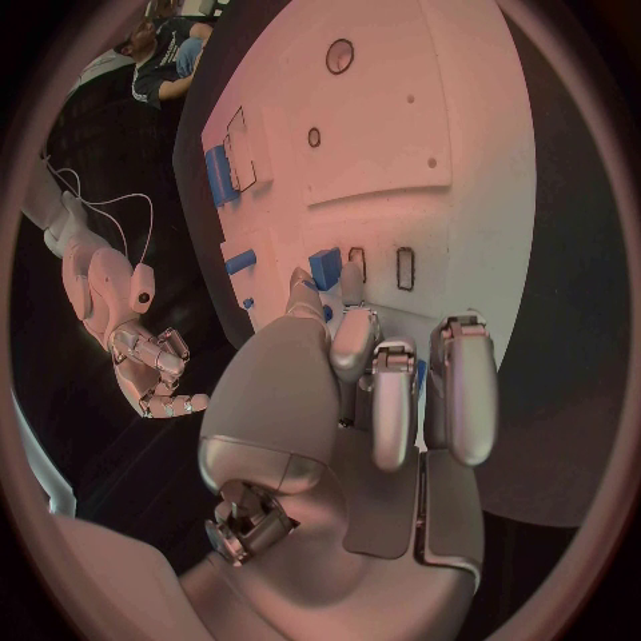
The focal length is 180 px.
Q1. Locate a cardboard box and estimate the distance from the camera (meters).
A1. not in the image

